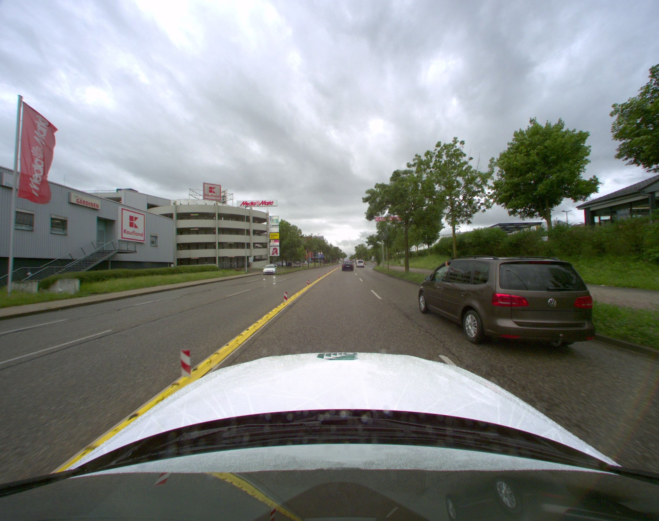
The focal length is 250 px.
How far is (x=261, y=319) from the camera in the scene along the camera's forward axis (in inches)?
245

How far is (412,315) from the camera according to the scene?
6870 mm

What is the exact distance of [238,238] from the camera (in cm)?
5136

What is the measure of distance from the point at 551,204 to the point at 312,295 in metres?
25.0

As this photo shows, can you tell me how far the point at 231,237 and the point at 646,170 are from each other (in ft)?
174

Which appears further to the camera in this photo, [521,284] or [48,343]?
[48,343]

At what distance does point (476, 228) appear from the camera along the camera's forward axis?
26093 mm

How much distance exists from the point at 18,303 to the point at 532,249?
31.1 metres

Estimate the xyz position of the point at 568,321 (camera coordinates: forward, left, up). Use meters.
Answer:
(3.39, -3.22, -0.84)

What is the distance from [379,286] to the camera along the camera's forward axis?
14.4 meters

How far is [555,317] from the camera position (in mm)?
3410

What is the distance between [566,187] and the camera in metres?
21.0

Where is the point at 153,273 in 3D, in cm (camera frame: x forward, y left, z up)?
(2408, 1769, -135)

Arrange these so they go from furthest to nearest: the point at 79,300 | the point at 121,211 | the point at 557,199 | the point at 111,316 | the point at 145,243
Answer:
the point at 145,243, the point at 121,211, the point at 557,199, the point at 79,300, the point at 111,316

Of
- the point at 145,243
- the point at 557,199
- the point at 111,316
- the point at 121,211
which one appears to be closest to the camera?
the point at 111,316

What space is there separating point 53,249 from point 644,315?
36.6 meters

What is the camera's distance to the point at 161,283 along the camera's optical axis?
20.3 m

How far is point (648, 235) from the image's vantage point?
40.0 feet

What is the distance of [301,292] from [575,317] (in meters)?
10.1

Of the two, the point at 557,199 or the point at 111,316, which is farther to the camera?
the point at 557,199

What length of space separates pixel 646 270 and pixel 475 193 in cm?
798

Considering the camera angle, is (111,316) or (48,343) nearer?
(48,343)

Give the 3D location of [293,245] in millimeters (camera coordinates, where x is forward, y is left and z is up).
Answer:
(42941, 7133, 2285)
